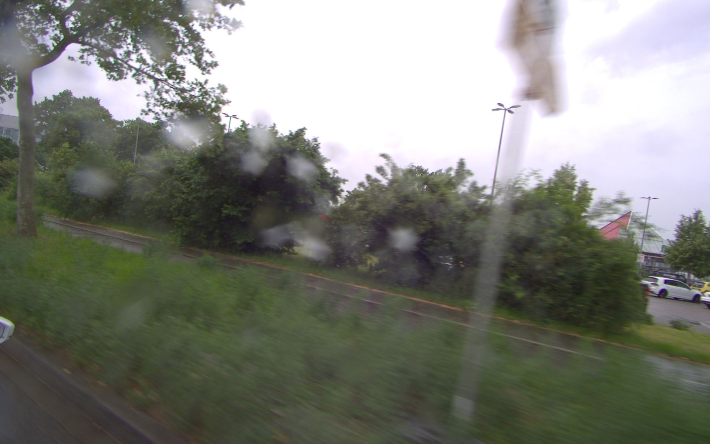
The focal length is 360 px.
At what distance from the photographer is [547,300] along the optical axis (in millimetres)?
8298

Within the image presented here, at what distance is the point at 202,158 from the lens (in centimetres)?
1384

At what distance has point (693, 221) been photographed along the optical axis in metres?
30.1

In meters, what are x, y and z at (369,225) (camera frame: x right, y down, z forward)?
(0.40, -0.21, 11.67)

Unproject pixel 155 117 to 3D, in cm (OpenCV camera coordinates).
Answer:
(-689, -377, 1249)

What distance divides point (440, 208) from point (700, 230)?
103ft

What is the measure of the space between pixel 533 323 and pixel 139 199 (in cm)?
1759

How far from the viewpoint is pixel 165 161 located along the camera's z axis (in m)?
14.7

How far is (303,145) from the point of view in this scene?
579 inches

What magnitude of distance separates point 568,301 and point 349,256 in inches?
279

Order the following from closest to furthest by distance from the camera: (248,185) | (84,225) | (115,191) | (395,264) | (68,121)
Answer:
(395,264) → (248,185) → (84,225) → (115,191) → (68,121)

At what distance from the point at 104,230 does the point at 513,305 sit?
1738 centimetres

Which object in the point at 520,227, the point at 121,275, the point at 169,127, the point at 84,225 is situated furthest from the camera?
the point at 84,225

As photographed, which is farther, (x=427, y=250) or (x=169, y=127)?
(x=169, y=127)

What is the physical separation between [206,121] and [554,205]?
33.9 feet

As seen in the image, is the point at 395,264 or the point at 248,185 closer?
the point at 395,264

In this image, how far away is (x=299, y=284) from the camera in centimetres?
664

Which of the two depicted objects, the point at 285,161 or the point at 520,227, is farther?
the point at 285,161

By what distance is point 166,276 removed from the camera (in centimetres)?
645

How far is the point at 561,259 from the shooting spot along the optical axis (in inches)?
349

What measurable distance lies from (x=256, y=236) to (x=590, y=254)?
10.5m

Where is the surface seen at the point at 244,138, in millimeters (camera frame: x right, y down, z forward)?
(-4229, -3388, 13709)

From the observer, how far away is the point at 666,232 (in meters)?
7.39
